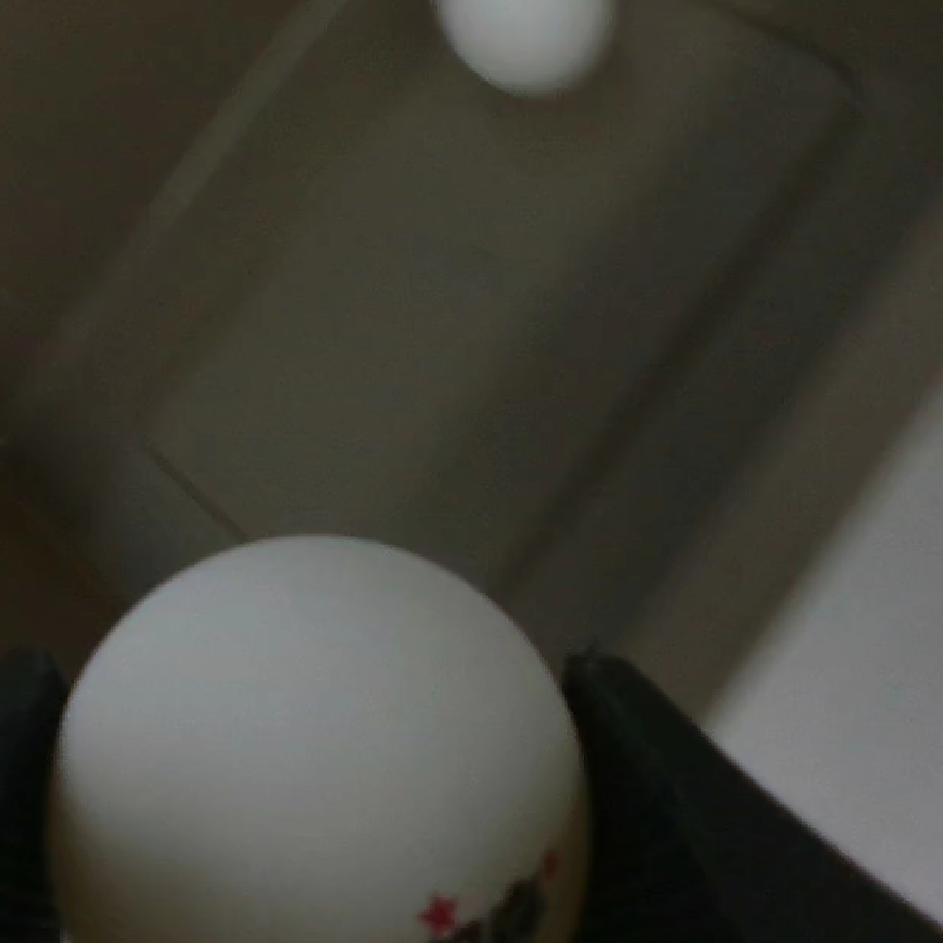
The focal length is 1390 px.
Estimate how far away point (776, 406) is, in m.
0.319
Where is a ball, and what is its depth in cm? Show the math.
Position in the image: (318, 764)
Endpoints: (58, 744), (578, 744)
Span in the image = 578 - 58 = 520 px
Real span ~ 3.8 cm
Distance = focal length * real span / span in the image = 1390 * 3.8 / 520 = 10.2 cm
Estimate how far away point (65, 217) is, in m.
0.359
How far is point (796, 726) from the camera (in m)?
0.293
